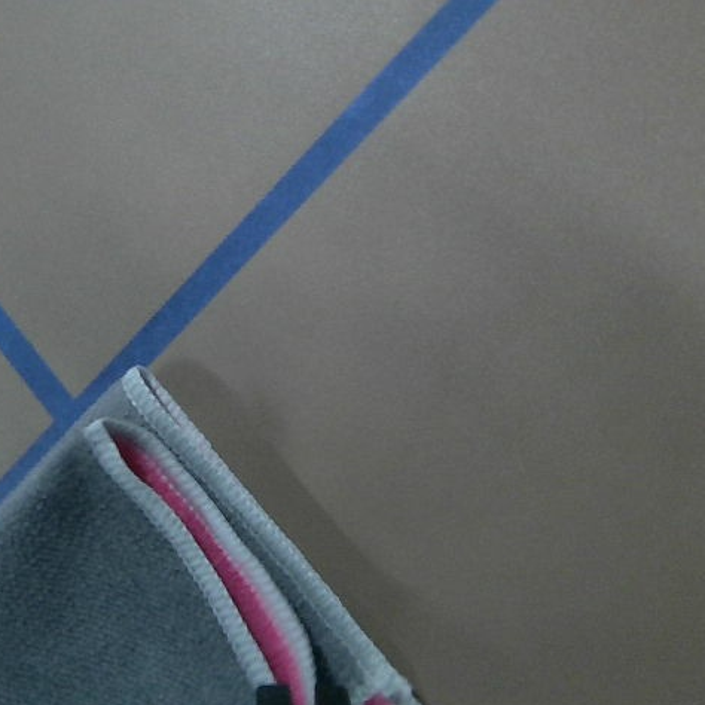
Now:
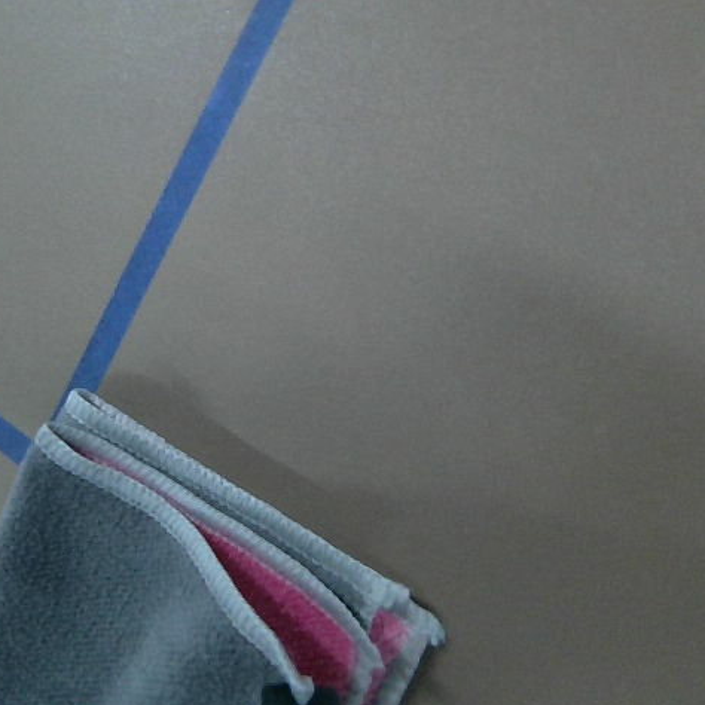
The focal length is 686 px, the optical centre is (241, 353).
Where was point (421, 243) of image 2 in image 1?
[528, 321]
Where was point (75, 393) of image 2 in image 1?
[135, 370]
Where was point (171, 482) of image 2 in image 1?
[208, 485]
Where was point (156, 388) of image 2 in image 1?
[212, 382]
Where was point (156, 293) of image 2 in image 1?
[238, 287]
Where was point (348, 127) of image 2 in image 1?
[488, 179]
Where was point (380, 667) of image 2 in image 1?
out of view
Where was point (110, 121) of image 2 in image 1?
[238, 94]
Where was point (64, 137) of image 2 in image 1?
[184, 96]
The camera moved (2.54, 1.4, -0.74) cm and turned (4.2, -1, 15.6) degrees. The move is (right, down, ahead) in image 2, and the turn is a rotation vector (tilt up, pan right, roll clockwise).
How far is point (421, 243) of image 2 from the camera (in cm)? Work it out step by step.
Same point in image 1: (528, 321)
Lens distortion: small
Without the rotation = (528, 321) rotated by (-4.2, 1, -15.6) degrees = (528, 293)
Shift in x = 528 - 421 = 107 px
Pixels from centre = 528 - 241 = 287 px
Depth = (focal length * move right - pixels from centre * move ahead) / shift = (686 * 2.54 - 287 * (-0.74)) / 107 = (1742.44 - (-212.38)) / 107 = 1954.82 / 107 = 18.3 cm
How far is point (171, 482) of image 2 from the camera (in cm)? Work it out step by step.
Same point in image 1: (208, 485)
Lens distortion: small
Without the rotation = (208, 485) rotated by (-4.2, 1, -15.6) degrees = (264, 540)
Shift in x = 264 - 171 = 93 px
Pixels from centre = 264 - 241 = 23 px
Depth = (focal length * move right - pixels from centre * move ahead) / shift = (686 * 2.54 - 23 * (-0.74)) / 93 = (1742.44 - (-17.02)) / 93 = 1759.46 / 93 = 18.9 cm
